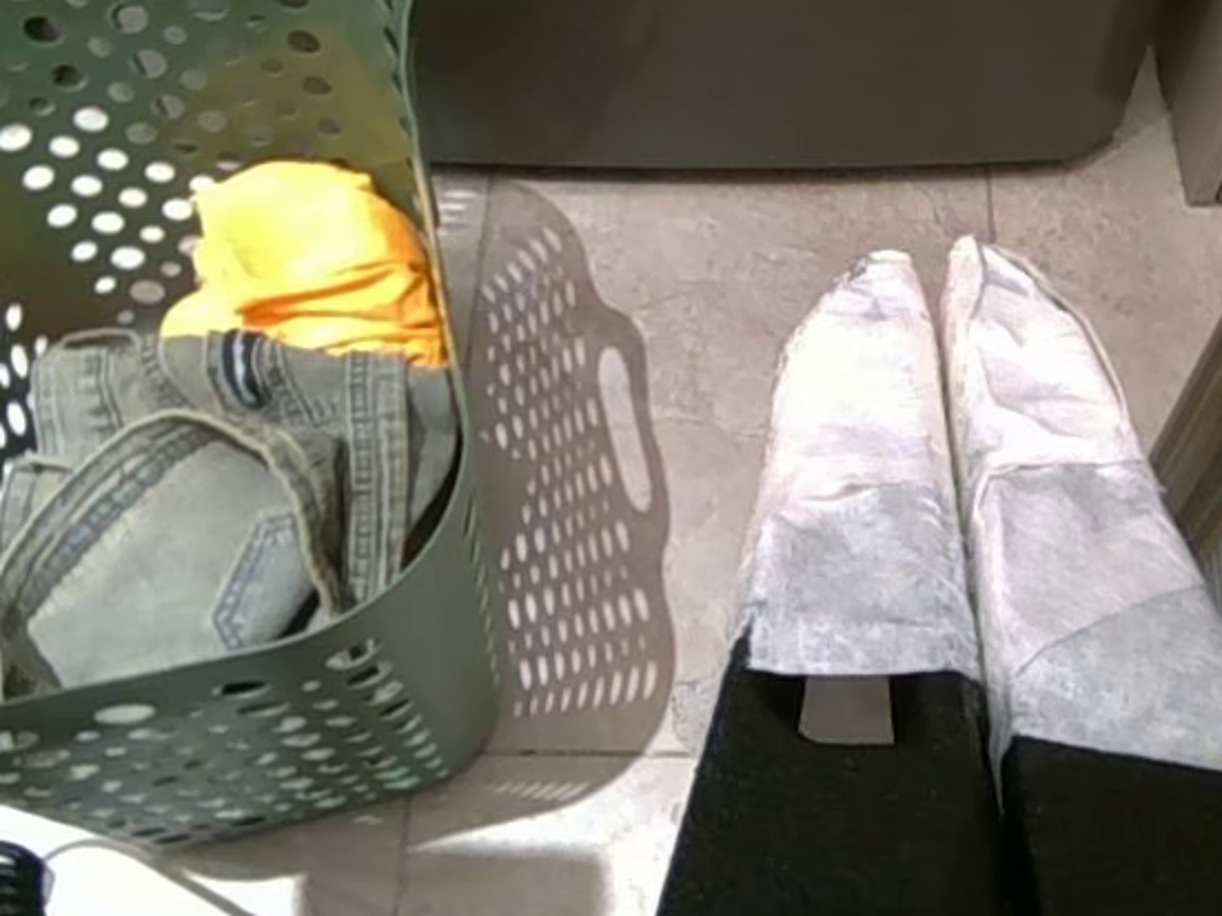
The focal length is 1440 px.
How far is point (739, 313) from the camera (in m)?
0.90
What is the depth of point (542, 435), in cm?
85.6
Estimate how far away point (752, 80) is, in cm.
86.7
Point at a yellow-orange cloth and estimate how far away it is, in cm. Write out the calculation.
Position in the image: (311, 249)
Edge pixels: (201, 243), (428, 270)
Apparent size = sqrt((428 - 201)**2 + (270 - 243)**2) = 229 px
Real size ~ 12.2 cm
Distance from the camera = focal length * real size / apparent size = 1440 * 12.2 / 229 = 76.7 cm
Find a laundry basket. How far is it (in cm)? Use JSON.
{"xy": [16, 65], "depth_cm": 69.9}
